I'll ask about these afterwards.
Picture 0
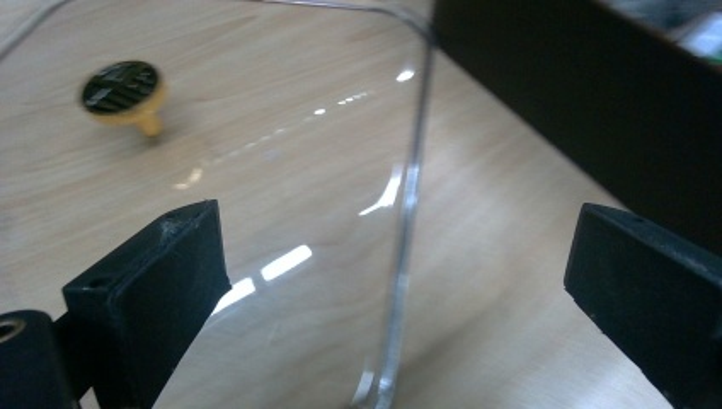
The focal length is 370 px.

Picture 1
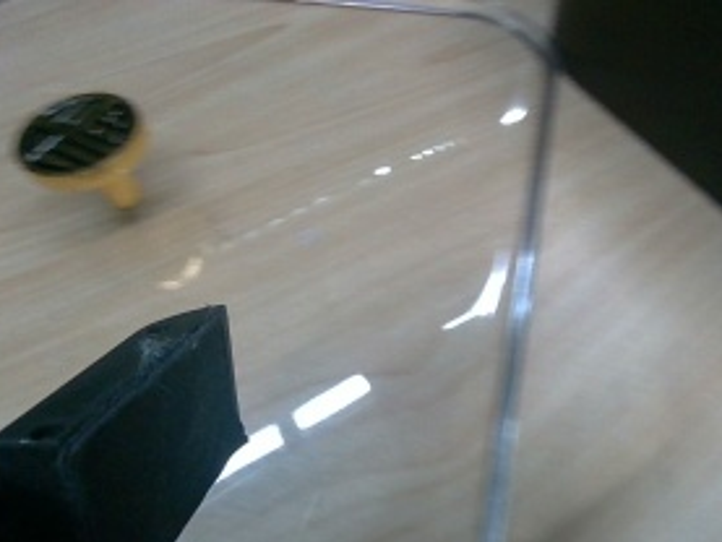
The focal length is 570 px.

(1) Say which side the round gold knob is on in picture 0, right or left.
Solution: Left.
